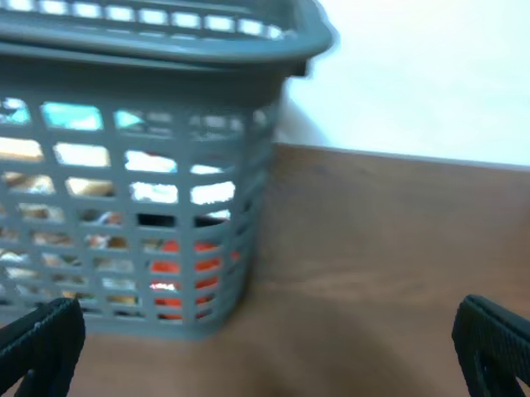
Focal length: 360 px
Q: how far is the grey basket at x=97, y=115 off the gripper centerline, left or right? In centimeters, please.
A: left: 8.5 cm
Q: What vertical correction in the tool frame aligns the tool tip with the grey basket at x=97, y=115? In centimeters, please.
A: up: 3.5 cm
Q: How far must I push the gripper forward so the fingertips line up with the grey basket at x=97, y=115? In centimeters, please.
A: ~10.5 cm
